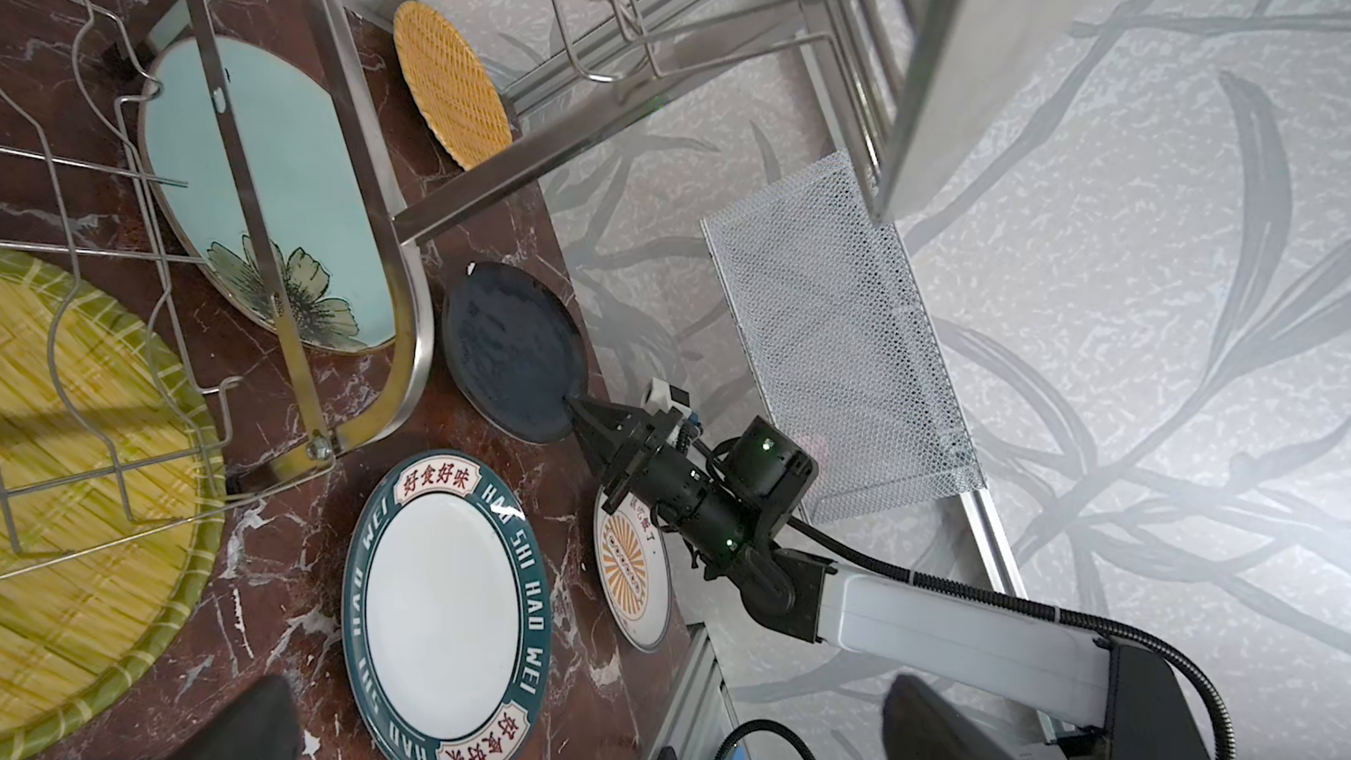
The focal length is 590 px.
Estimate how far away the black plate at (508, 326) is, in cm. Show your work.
True span ≈ 15.5 cm
Edges: (451, 288), (565, 401)
Span in the image = √((565 − 451)² + (401 − 288)²) = 161 px
Distance from the camera = focal length × true span ÷ span in the image = 590 × 15.5 ÷ 161 = 56.8 cm
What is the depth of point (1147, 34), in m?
0.583
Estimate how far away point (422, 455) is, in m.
0.408
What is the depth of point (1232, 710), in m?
0.612
